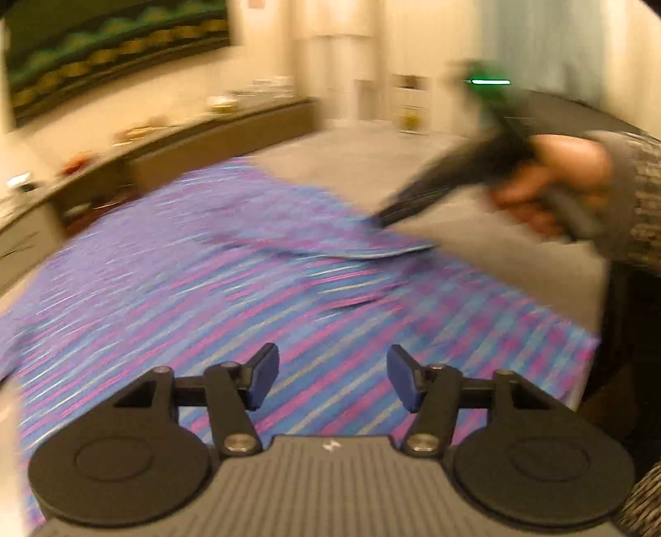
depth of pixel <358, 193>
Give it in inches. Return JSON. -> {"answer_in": 17.2}
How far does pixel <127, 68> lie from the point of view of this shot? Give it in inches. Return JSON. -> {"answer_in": 42.4}
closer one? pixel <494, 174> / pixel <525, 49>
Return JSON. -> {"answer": "pixel <494, 174>"}
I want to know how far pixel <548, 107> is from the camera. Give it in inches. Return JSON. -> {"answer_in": 43.4}
